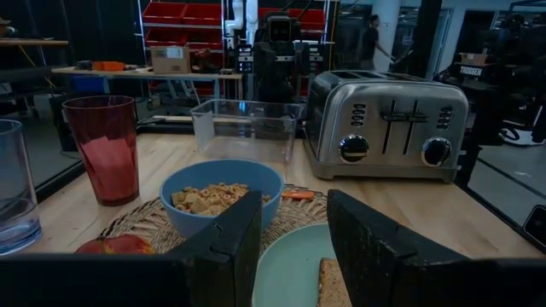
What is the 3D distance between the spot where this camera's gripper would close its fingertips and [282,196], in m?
0.36

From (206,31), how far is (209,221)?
15.049 ft

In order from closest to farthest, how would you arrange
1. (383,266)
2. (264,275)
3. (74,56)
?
1. (383,266)
2. (264,275)
3. (74,56)

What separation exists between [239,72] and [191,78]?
475mm

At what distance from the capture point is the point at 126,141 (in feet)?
1.33

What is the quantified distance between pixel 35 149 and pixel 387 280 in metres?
3.63

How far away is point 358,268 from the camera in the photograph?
3.07 inches

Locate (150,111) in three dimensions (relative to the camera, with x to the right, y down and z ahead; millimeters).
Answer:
(-1885, -680, 4176)

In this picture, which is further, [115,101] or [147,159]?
[147,159]

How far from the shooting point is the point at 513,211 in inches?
82.58

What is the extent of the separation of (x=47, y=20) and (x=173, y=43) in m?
1.72

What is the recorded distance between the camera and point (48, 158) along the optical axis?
8.495 ft

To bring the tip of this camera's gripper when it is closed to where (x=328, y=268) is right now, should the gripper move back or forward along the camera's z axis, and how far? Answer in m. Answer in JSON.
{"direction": "forward", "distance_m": 0.182}

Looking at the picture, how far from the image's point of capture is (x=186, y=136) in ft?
2.47

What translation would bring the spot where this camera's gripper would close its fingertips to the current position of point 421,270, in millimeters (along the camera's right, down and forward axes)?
(17, 3, -58)

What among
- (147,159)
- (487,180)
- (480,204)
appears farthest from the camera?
(487,180)

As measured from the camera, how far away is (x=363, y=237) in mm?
75

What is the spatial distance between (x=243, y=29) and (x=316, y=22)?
230.2 cm

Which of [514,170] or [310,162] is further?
[514,170]

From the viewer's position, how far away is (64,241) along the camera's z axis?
34.6 centimetres

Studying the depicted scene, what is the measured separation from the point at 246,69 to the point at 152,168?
230.9cm

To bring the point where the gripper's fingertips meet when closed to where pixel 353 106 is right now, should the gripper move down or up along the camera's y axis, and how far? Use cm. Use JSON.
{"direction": "up", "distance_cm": 10.6}

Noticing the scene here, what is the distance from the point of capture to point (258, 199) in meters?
0.09

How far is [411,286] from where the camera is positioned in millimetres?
54

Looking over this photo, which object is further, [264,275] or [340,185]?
[340,185]

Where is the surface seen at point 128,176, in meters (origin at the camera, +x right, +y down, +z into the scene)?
(-0.227, 0.031, 0.426)

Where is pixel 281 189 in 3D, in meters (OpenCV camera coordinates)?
(0.008, 0.040, 0.329)
